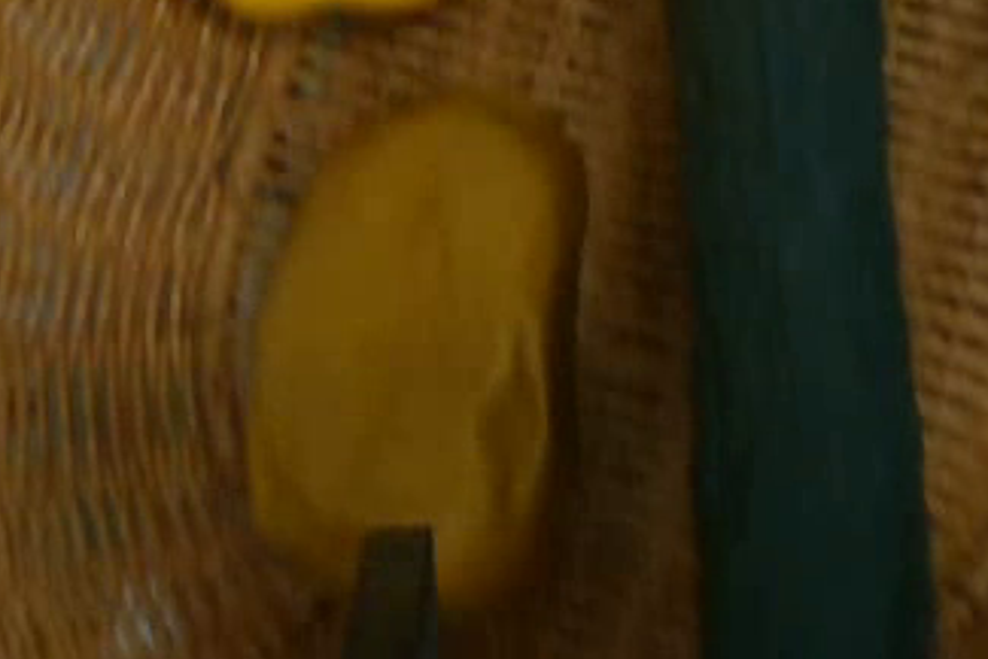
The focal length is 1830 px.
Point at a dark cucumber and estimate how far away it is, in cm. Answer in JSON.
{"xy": [810, 414], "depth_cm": 26.3}
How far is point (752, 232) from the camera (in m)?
0.274
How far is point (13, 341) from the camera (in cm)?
34.6
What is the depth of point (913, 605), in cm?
26.0
